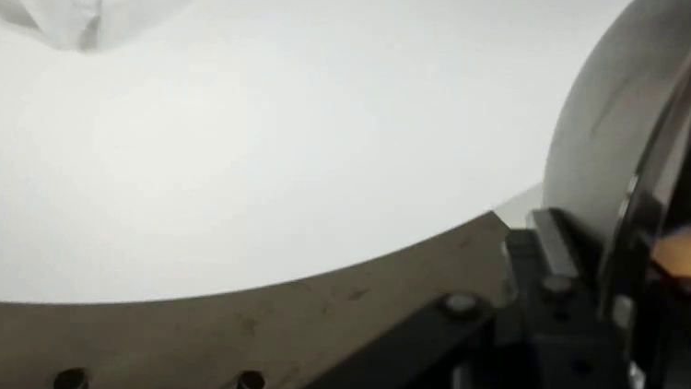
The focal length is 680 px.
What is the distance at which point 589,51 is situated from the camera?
46.4 centimetres

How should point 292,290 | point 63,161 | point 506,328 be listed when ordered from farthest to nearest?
point 292,290 → point 63,161 → point 506,328

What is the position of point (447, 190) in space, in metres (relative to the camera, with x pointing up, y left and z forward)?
(0.003, -0.078, 0.511)

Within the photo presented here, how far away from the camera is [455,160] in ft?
1.620

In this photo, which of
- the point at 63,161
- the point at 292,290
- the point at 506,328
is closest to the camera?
the point at 506,328

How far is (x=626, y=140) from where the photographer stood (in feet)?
0.432

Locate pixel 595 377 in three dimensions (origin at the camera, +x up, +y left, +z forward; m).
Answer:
(-0.026, -0.035, 0.092)

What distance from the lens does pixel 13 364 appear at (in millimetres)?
1446

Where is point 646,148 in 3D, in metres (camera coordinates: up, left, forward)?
(0.009, -0.057, 0.123)

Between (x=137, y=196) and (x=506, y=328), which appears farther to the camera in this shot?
(x=137, y=196)

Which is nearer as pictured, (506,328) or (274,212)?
(506,328)

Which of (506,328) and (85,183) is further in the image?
(85,183)

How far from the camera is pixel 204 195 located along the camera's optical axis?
441 mm

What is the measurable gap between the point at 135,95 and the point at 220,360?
141.3 centimetres

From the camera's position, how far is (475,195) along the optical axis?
0.527 m

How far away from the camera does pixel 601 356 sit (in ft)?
0.315

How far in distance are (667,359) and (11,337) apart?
4.889 feet

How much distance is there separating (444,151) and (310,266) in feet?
0.435

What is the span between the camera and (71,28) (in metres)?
0.345

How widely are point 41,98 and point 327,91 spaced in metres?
0.153

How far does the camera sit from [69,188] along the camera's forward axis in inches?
16.07

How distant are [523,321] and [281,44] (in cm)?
30.3

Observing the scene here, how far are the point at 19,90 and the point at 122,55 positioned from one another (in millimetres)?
51
